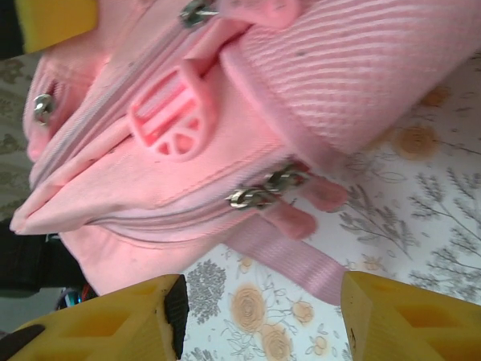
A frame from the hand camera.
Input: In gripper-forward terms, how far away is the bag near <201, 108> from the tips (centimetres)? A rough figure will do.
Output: 4 cm
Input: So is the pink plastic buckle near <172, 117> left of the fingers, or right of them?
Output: Left
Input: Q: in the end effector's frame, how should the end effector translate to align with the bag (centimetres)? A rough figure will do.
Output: 2 cm to the left / 4 cm up
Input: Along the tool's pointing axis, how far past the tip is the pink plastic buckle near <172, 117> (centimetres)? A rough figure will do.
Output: 5 cm
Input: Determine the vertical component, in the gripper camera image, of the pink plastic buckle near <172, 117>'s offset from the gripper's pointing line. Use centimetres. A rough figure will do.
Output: 4 cm up
